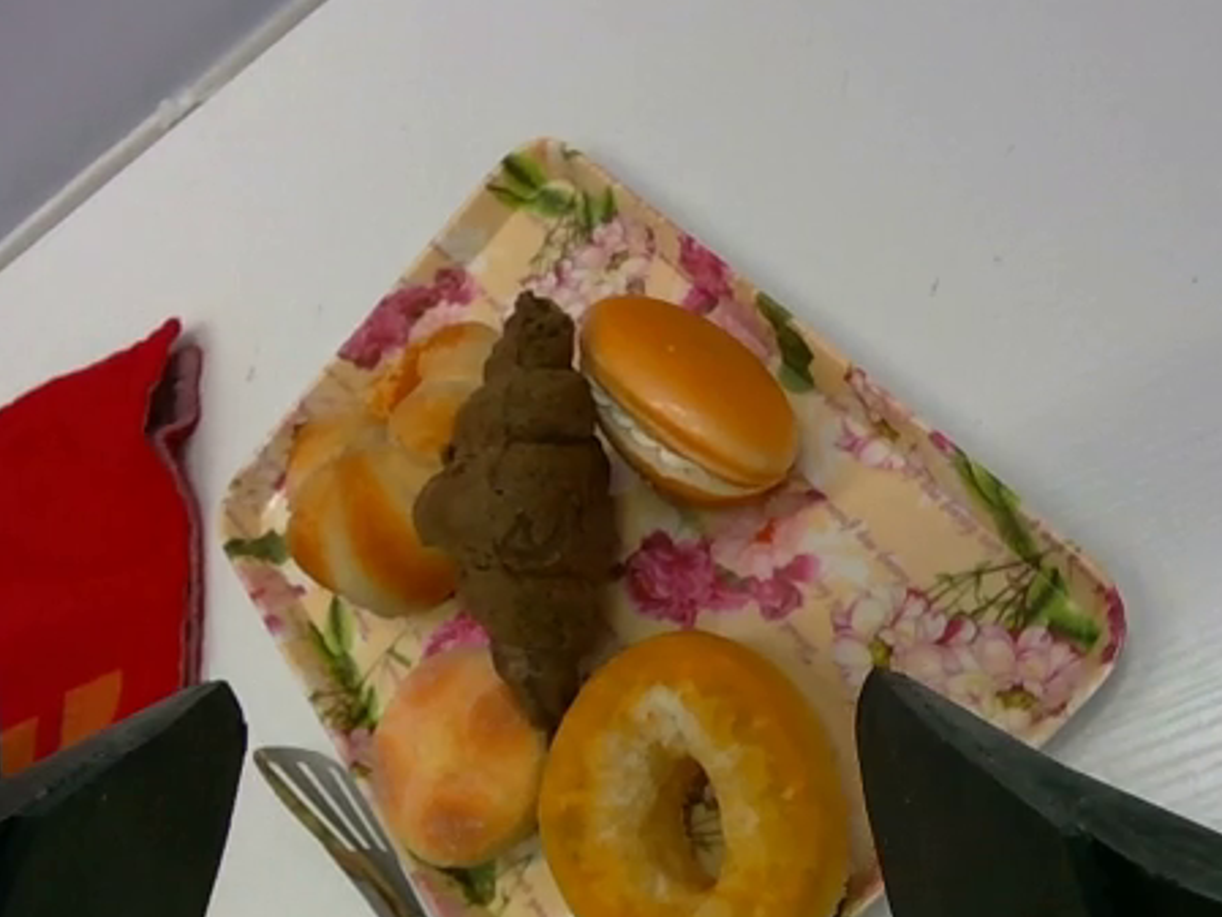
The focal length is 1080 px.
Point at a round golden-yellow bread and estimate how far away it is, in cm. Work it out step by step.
Pixel: (679, 703)
Edge pixels: (563, 897), (829, 737)
Apparent size = sqrt((829 - 563)^2 + (897 - 737)^2) = 310 px
Physical size: about 8.4 cm
Distance = focal length * physical size / apparent size = 1080 * 8.4 / 310 = 29.3 cm
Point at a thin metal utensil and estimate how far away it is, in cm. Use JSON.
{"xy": [317, 787], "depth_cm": 40.3}
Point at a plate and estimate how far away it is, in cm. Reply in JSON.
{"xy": [896, 556], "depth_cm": 31.1}
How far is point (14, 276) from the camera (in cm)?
65.2
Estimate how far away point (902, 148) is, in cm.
35.3
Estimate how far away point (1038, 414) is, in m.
0.304
